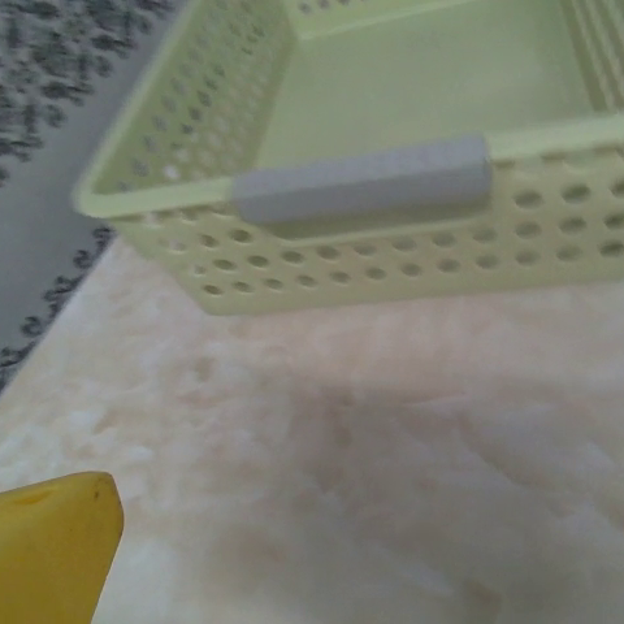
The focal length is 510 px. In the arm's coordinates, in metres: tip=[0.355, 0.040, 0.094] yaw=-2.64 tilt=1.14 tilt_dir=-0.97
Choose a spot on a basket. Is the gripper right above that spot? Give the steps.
Basket: pixel (267, 139)
Going straight down, the gripper lands at: (428, 589)
Offset right in the image ≈ -0.083 m
Offset up in the image ≈ 0.253 m
Image right, in the arm's axes = (cos(yaw), sin(yaw)) = (cos(-2.64), sin(-2.64)) = (-0.877, -0.481)
Image up, in the arm's axes = (-sin(yaw), cos(yaw)) = (0.481, -0.877)
Move = offset right × image right + offset up × image up = -0.083 × (-0.877, -0.481) + 0.253 × (0.481, -0.877) = (0.194, -0.182) m
Goal = tip + move = (0.355, 0.040) + (0.194, -0.182) = (0.549, -0.142) m
Distance to move = √(0.194² + (-0.182)²) = 0.266 m
Lined up (within 0.02 m)? 0.266 ≥ 0.02, so no
